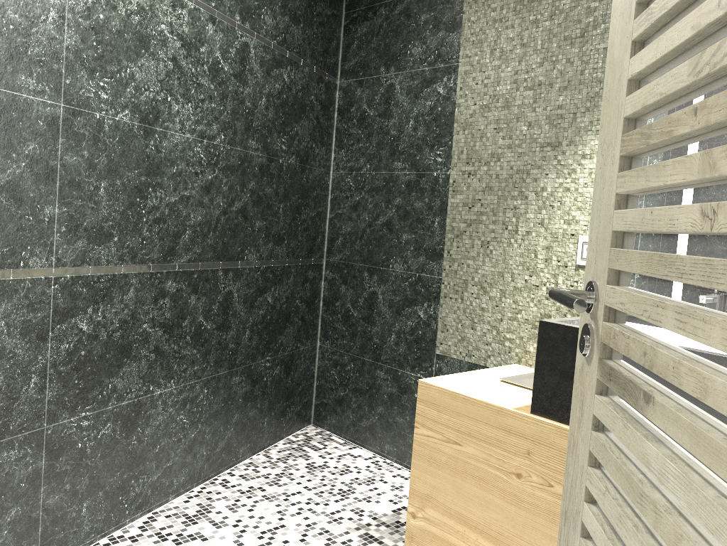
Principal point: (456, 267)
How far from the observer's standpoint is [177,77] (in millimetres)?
2567

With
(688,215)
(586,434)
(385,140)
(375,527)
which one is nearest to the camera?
(688,215)

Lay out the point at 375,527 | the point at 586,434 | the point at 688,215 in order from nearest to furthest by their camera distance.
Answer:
1. the point at 688,215
2. the point at 586,434
3. the point at 375,527

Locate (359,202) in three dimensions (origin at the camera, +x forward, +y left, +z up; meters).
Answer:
(3.73, 0.58, 0.40)

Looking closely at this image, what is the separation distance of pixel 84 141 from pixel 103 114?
5.2 inches

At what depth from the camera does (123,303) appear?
241 centimetres

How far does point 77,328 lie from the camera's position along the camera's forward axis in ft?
7.27

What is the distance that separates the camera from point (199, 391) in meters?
2.90

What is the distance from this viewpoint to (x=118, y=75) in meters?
2.28

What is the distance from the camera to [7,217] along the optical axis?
193 cm

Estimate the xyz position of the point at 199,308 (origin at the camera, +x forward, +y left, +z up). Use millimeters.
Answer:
(2846, 1178, -182)

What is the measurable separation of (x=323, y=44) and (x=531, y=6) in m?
1.38

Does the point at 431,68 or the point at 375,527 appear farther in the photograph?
the point at 431,68

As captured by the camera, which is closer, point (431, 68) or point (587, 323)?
point (587, 323)

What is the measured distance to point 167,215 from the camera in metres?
2.59

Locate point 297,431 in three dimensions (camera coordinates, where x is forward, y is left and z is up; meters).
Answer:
(3.85, 0.99, -1.01)

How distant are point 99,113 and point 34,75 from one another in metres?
0.26

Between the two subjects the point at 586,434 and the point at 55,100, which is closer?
the point at 586,434

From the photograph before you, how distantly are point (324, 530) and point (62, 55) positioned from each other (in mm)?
2060

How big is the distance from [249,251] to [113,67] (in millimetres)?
1136

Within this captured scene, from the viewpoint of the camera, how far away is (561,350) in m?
2.04

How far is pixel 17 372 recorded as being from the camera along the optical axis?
2013 mm

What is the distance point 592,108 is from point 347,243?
177cm
